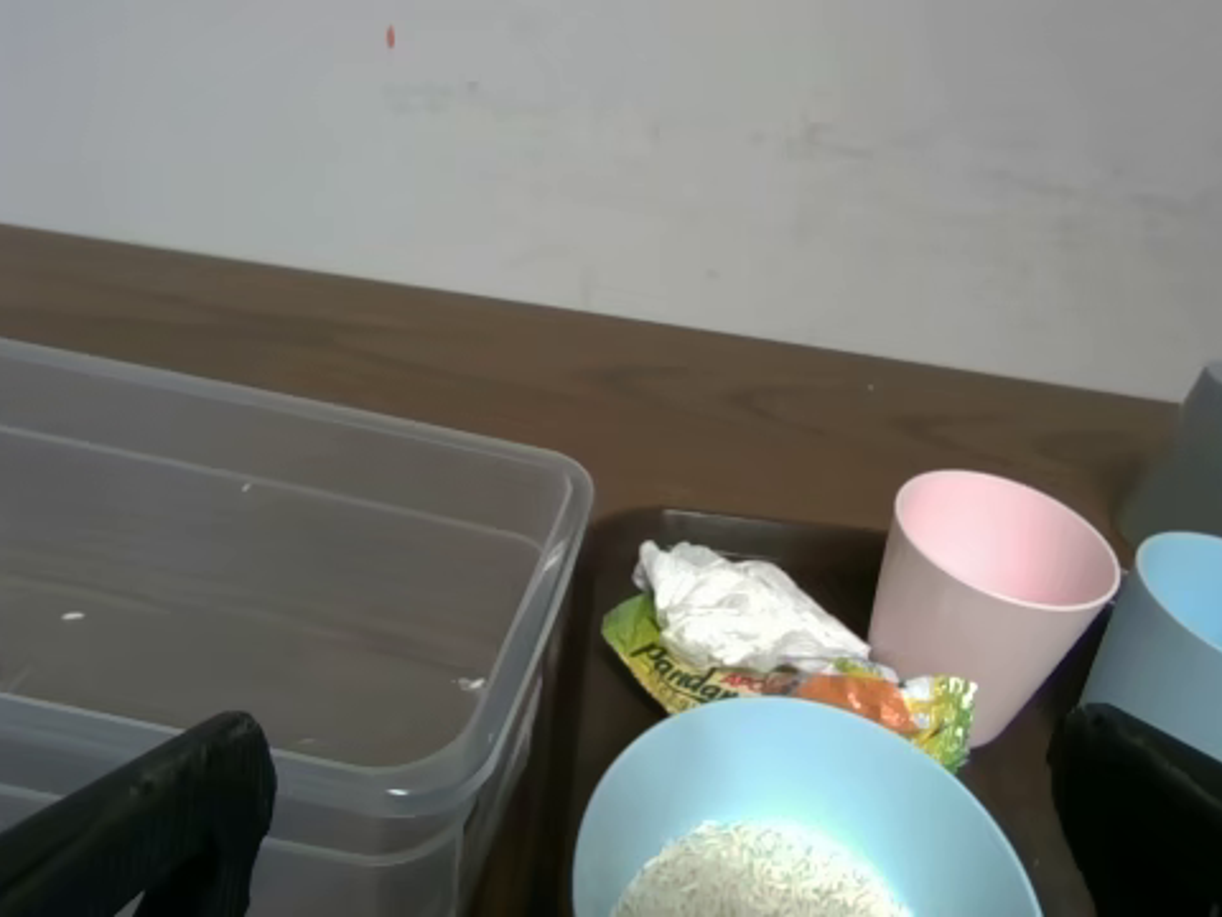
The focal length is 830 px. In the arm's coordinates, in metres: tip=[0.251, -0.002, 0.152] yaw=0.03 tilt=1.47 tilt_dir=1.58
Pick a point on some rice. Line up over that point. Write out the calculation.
Rice: pixel (737, 869)
Where the gripper would land: below the image
Gap right in the image: about 0.046 m
Gap up in the image: about 0.078 m
Image right, in the arm's axes = (cos(yaw), sin(yaw)) = (cos(0.03), sin(0.03)) = (1.000, 0.030)
Image up, in the arm's axes = (-sin(yaw), cos(yaw)) = (-0.030, 1.000)
Move = gap right * image right + gap up * image up = 0.046 * (1.000, 0.030) + 0.078 * (-0.030, 1.000) = (0.044, 0.079) m
Target = tip + move = (0.251, -0.002) + (0.044, 0.079) = (0.295, 0.077) m
Length of the move = sqrt(0.044^2 + 0.079^2) = 0.090 m
Lined up before moving (within 0.02 m)? 0.090 >= 0.02, so no
